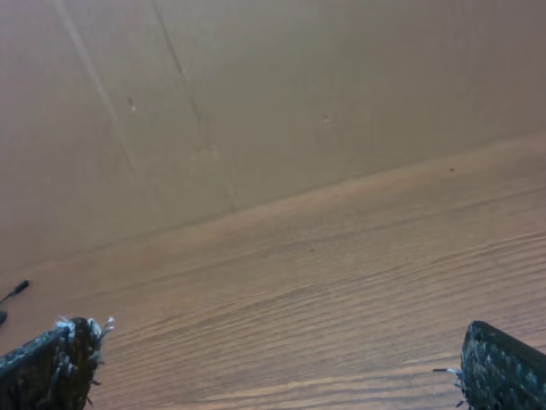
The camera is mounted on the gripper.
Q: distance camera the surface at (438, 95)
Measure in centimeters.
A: 55.3 centimeters from the camera.
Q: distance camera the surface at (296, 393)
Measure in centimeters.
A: 29.5 centimeters from the camera.
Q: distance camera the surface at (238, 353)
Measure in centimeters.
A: 35.3 centimeters from the camera.
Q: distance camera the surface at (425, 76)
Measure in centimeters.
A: 54.4 centimeters from the camera.
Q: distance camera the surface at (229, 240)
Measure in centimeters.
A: 56.8 centimeters from the camera.
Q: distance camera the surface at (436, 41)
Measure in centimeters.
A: 52.3 centimeters from the camera.
